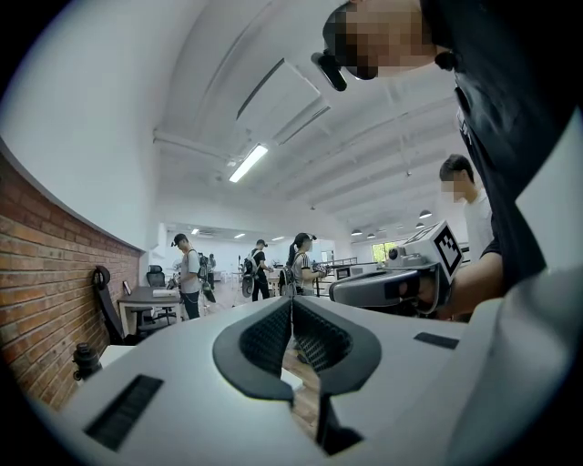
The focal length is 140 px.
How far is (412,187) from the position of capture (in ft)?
13.48

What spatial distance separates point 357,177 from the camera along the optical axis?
13.201 ft

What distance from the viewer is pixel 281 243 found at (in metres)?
6.09

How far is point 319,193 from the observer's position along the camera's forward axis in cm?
506.2

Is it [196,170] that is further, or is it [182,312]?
[196,170]

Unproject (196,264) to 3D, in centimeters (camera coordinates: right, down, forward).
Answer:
(-135.7, 48.9, 174.1)

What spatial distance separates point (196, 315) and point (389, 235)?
7.05 m

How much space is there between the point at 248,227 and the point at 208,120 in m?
2.88

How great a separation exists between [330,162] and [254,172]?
79.32 inches

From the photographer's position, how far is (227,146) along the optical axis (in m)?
2.19

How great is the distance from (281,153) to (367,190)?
3.63 meters

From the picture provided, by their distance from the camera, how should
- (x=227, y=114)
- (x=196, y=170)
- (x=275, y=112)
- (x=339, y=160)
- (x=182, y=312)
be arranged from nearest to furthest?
(x=275, y=112) → (x=227, y=114) → (x=182, y=312) → (x=196, y=170) → (x=339, y=160)

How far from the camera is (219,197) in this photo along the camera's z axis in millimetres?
3481

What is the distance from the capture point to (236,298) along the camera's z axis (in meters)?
4.04

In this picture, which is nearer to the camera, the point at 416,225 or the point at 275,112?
the point at 275,112

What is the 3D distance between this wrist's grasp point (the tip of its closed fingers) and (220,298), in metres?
4.92

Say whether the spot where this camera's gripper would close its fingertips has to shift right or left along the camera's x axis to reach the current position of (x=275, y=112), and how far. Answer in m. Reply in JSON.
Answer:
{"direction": "left", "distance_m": 0.176}

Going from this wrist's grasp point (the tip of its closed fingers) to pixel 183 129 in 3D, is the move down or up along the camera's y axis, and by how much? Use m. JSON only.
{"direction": "up", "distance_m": 1.693}

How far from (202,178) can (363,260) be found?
21.934ft

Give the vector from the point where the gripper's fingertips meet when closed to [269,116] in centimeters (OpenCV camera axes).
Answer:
(-25.5, -139.6, 123.0)

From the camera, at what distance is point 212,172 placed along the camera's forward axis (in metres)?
2.53

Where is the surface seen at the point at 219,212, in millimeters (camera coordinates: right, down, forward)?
(-1892, -486, 3414)

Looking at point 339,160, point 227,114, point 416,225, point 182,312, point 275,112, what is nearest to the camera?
point 275,112

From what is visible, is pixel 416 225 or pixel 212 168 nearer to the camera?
pixel 212 168

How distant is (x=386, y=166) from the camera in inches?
132.99

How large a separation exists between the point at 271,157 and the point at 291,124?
139.5 centimetres

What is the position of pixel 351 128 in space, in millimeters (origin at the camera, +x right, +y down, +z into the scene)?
(1169, -1963, 2162)
